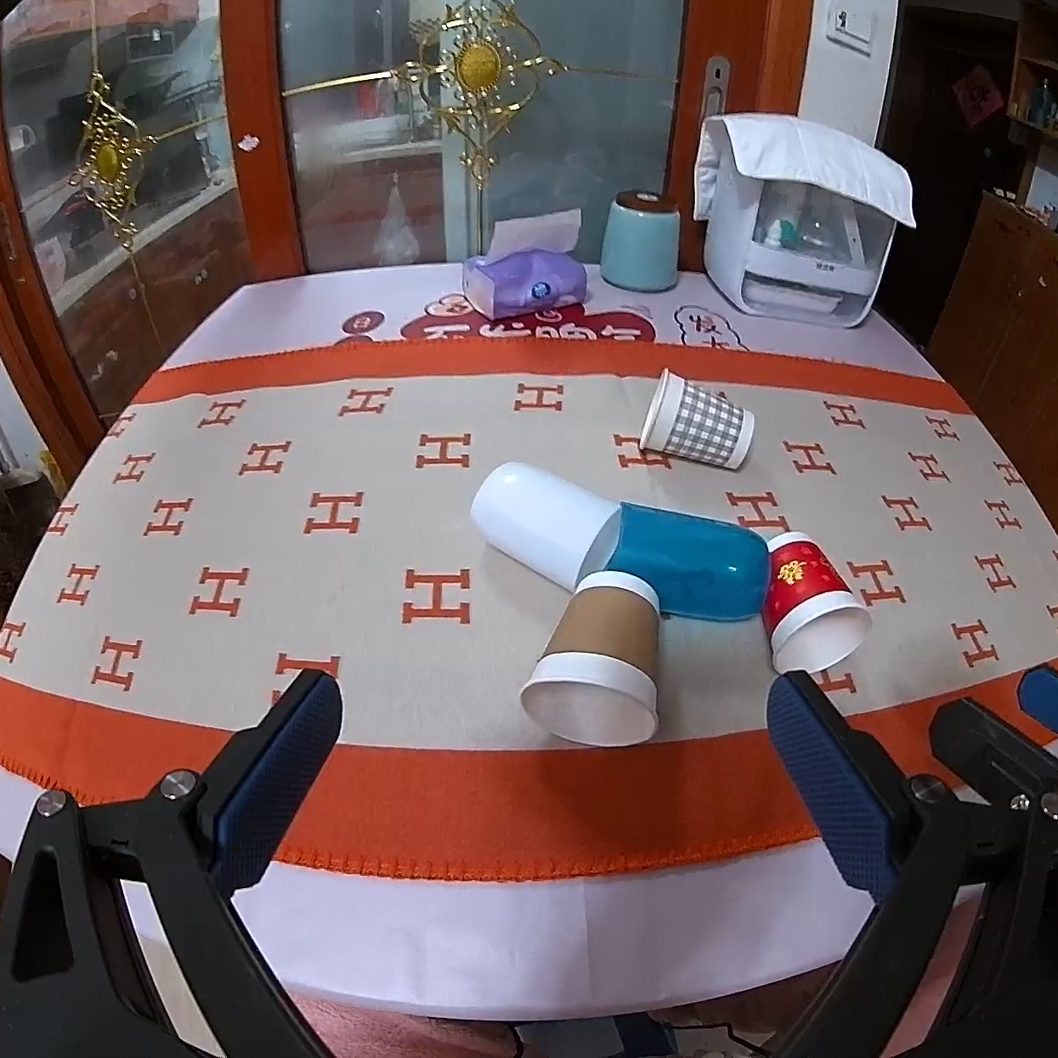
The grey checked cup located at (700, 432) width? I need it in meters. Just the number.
0.06

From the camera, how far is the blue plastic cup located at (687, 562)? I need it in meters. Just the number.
0.31

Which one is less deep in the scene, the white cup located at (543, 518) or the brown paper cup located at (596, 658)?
brown paper cup

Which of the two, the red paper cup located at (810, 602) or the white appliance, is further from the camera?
white appliance

